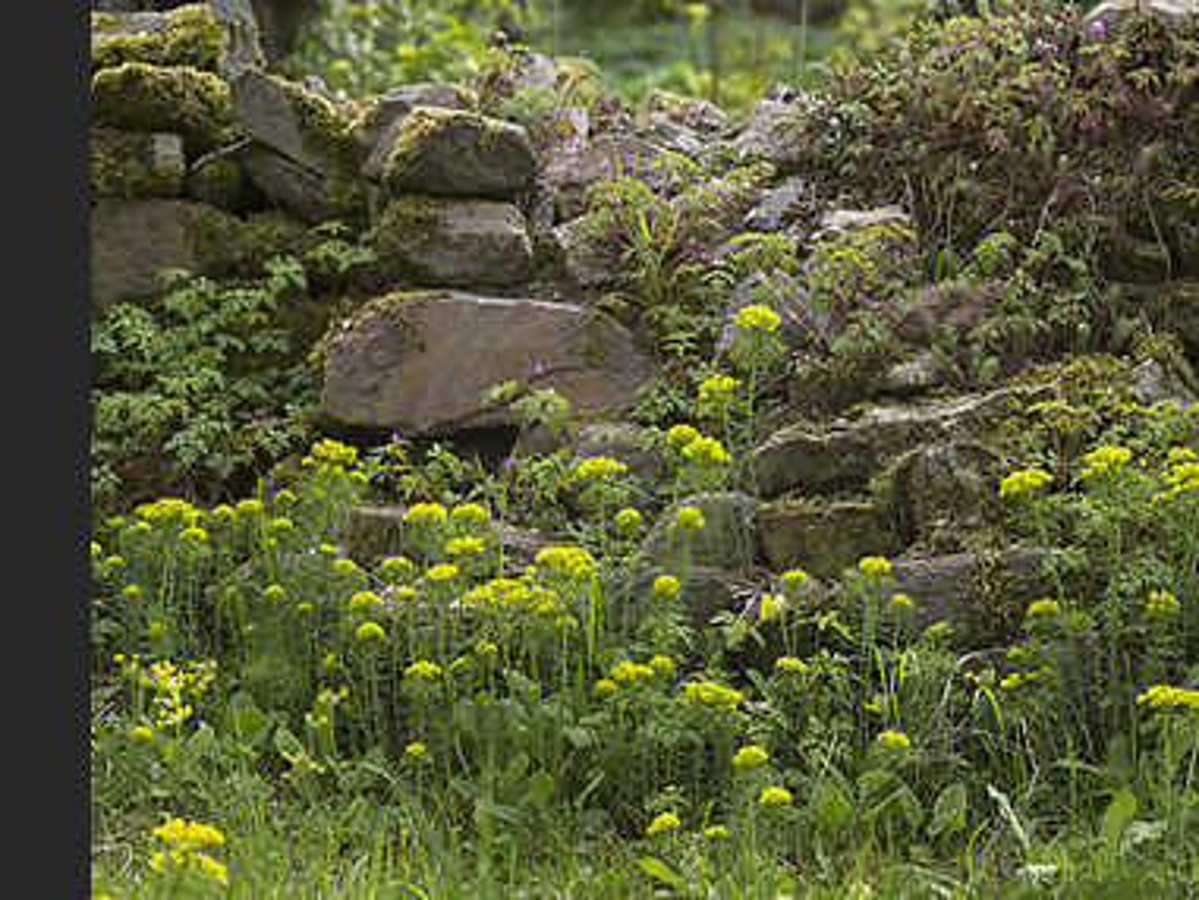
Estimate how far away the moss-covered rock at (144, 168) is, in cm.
569.9
